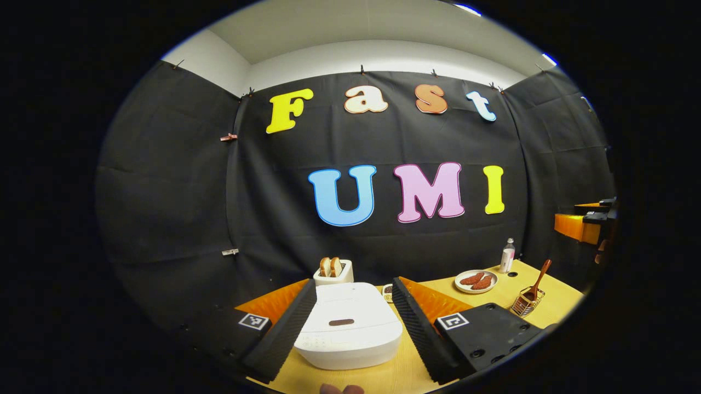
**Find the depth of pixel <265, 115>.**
About 835 millimeters from the camera.

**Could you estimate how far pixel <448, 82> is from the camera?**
Its depth is about 732 millimeters.

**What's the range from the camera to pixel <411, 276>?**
That's 791 millimeters.

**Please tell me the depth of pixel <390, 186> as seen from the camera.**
I'd say 808 millimeters.

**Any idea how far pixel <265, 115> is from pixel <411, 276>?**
Roughly 1304 millimeters.

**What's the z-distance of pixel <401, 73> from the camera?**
Roughly 776 millimeters.

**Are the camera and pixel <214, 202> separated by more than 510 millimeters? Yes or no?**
Yes

